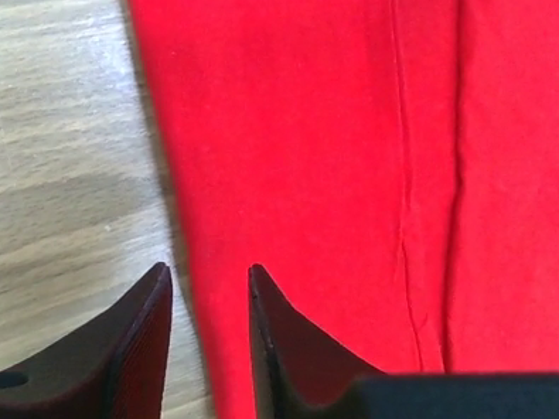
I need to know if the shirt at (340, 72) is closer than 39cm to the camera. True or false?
true
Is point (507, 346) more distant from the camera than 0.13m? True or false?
true
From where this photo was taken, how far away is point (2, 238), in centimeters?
About 16.9cm from the camera.
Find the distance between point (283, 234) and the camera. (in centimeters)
21.5cm, roughly.
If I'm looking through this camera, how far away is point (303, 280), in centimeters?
I'd say 22.3cm.
